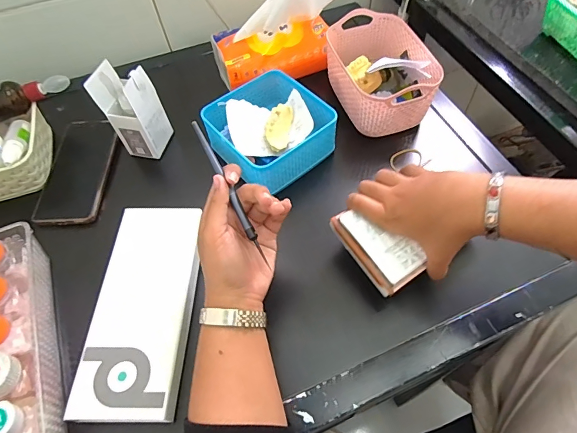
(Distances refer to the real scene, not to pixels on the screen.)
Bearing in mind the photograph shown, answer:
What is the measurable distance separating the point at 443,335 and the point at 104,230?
0.408 metres

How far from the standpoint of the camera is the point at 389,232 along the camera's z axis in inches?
15.33

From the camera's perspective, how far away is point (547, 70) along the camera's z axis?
530mm

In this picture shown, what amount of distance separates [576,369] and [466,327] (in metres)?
0.208

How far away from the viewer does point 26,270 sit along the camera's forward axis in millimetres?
398

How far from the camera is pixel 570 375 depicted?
1.559 feet

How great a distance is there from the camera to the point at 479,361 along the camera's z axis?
0.638m

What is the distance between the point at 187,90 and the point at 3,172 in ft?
1.272

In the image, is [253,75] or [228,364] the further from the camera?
[253,75]

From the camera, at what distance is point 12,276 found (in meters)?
0.402

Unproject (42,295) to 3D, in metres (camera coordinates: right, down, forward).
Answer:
(-0.244, 0.077, 0.399)

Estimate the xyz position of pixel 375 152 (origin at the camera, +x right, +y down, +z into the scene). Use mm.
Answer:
(125, -92, 549)

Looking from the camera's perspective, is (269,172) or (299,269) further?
(299,269)

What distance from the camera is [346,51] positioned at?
1.846 ft

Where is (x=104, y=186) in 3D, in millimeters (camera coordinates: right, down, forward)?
(-236, -39, 511)

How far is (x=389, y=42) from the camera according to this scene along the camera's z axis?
0.558 m

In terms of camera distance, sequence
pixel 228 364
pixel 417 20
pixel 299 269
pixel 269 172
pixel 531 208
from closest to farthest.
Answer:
pixel 531 208, pixel 228 364, pixel 269 172, pixel 299 269, pixel 417 20

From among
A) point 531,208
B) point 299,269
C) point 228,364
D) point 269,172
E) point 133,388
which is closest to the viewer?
point 531,208

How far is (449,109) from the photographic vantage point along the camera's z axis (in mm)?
549

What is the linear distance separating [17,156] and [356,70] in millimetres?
440

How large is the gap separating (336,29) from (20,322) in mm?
513

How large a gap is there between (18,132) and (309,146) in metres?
0.351

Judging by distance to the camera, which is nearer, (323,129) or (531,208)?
(531,208)
